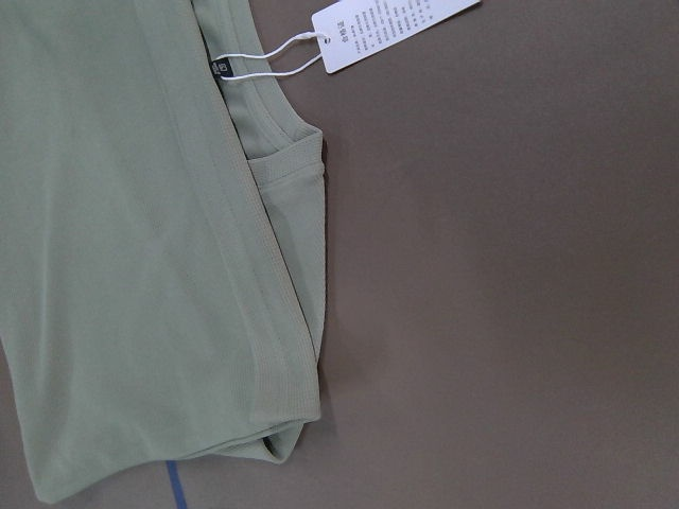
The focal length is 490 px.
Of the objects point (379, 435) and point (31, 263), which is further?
point (31, 263)

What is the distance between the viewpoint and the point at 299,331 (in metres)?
0.319

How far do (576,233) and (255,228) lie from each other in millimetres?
195

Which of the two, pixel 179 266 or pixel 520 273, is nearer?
pixel 520 273

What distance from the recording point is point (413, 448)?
0.297 m

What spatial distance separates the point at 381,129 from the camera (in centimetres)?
29.8

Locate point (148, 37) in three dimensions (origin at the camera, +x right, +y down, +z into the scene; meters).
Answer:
(-0.142, -0.159, 0.360)

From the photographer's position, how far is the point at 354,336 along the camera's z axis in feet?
1.018

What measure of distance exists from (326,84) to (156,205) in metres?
0.157

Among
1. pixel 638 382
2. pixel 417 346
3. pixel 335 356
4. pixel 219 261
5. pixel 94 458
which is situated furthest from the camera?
pixel 94 458

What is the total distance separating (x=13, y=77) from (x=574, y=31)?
441 mm

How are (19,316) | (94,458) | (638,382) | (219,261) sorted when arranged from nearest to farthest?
(638,382), (219,261), (94,458), (19,316)

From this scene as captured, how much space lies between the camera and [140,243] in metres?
0.374

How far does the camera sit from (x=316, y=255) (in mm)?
315

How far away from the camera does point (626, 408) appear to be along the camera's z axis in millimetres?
252

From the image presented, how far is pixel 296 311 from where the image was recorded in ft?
1.051

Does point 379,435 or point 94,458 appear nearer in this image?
point 379,435

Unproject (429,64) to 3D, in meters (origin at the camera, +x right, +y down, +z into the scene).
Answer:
(0.051, -0.110, 0.285)

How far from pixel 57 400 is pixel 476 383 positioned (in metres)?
0.352

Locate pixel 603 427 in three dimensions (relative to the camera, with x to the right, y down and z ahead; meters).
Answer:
(0.137, 0.092, 0.256)

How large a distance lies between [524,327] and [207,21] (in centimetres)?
28.9

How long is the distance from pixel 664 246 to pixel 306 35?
239 millimetres

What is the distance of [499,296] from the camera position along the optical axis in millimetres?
275
